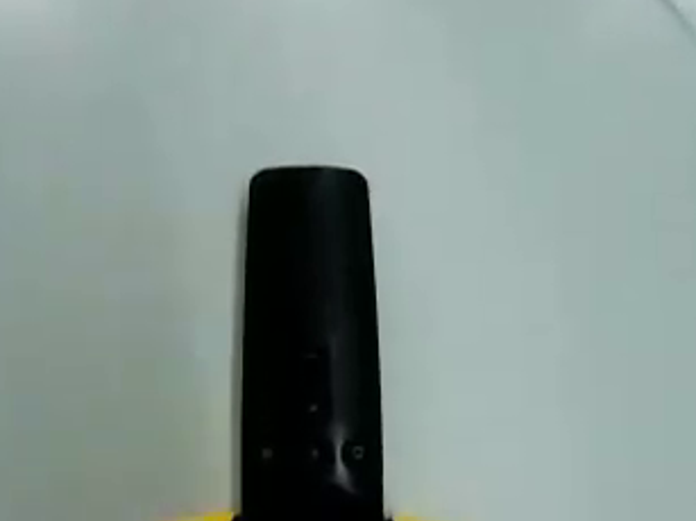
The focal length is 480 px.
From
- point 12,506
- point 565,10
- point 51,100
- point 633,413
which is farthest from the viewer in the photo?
point 565,10

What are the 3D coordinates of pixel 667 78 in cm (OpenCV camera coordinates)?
(17.6, -10.1, 20.5)

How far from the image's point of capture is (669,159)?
18.0cm

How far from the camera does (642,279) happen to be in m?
0.155

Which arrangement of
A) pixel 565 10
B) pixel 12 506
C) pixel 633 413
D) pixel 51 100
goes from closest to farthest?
pixel 12 506
pixel 633 413
pixel 51 100
pixel 565 10

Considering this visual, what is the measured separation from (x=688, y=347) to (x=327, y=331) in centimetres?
14.0

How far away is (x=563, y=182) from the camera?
0.167 metres

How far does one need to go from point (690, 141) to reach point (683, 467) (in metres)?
0.152

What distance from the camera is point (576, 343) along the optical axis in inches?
5.65

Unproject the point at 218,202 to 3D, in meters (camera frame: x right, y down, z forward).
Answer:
(-0.042, -0.019, 0.151)

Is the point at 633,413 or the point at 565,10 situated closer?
the point at 633,413

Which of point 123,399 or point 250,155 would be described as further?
point 250,155

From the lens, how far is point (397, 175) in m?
0.160

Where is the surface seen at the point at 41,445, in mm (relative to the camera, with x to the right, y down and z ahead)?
(-92, 56, 116)

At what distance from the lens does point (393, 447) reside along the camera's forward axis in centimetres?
12.7

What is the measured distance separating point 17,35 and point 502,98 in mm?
233

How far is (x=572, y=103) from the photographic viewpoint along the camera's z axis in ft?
0.604

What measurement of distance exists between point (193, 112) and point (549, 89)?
14.7cm

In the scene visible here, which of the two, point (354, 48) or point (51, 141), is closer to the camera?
point (51, 141)

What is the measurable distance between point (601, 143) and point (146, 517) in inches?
8.44

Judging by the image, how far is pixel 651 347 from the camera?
145 millimetres

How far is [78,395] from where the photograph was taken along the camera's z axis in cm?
12.3

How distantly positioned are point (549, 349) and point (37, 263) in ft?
0.563
